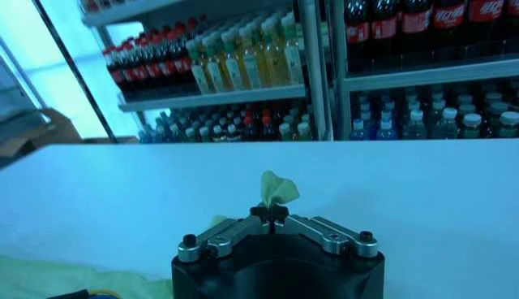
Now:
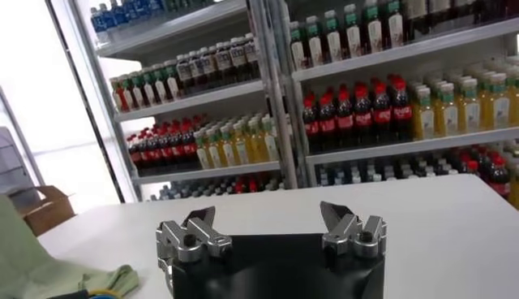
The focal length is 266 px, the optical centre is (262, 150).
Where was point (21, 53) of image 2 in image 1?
out of view
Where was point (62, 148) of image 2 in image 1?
[41, 60]
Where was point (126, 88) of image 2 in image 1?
out of view
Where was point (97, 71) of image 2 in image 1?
out of view
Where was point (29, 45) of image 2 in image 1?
out of view
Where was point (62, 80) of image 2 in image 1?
out of view
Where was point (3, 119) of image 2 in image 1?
out of view
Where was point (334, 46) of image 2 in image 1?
out of view
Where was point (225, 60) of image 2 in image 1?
out of view
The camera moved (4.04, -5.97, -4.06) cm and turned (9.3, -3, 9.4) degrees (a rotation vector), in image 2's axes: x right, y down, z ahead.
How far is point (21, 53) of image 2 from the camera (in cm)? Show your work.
In image 1: out of view, so can't triangulate
Depth ≈ 221.0 cm
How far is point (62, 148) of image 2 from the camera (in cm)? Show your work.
In image 1: (41, 60)
Lens distortion: small
Corrected for the turn = (41, 60) rotated by (-9.3, 3, -9.4) degrees = (62, 142)
Shift in y = 142 − 148 = -6 px, too small to triangulate
Depth ≈ 238.7 cm
